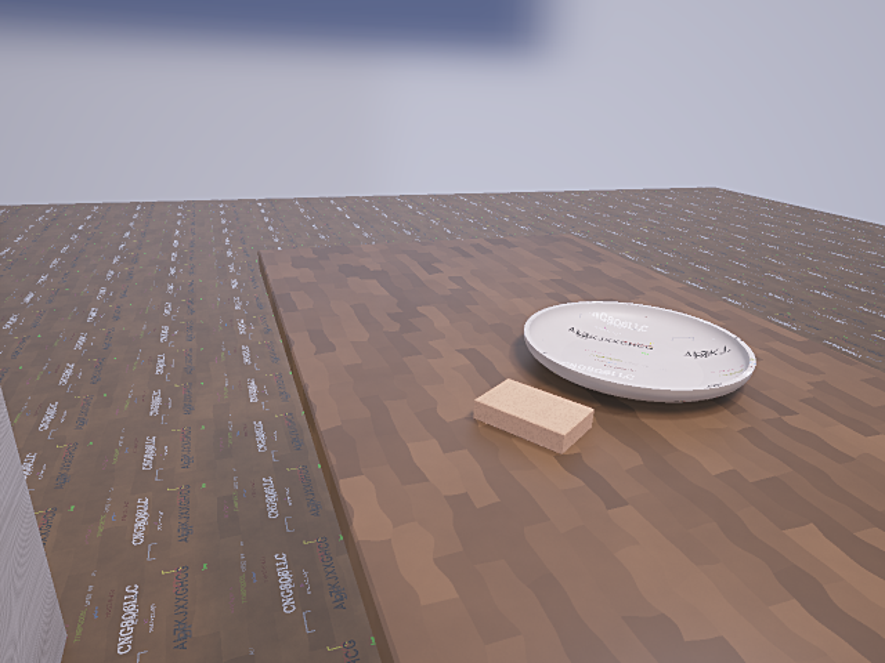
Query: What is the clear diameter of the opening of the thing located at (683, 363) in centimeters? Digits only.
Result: 19.2
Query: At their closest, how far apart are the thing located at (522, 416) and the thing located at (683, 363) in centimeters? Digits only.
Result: 3.0
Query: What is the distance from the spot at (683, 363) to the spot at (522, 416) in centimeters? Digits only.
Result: 21.3
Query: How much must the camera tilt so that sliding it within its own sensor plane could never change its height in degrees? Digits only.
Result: 68
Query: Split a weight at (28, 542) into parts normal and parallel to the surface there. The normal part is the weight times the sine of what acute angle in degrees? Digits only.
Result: 0
